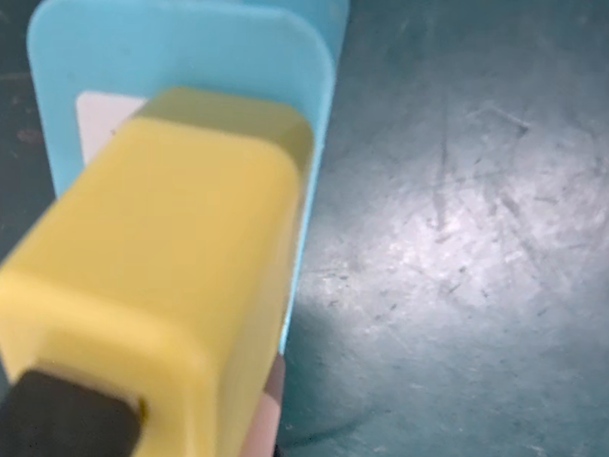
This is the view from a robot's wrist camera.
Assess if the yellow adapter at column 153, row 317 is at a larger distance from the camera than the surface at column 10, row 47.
No.

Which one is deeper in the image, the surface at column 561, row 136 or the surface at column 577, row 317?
Farther: the surface at column 577, row 317

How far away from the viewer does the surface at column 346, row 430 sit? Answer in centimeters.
It's roughly 17.4 cm from the lens.

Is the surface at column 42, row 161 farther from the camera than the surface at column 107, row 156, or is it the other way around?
The surface at column 42, row 161, it's more distant.

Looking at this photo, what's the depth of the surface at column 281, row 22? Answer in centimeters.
8.1 cm from the camera.

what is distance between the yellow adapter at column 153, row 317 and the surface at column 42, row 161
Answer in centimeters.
Somewhere around 9.5 cm.

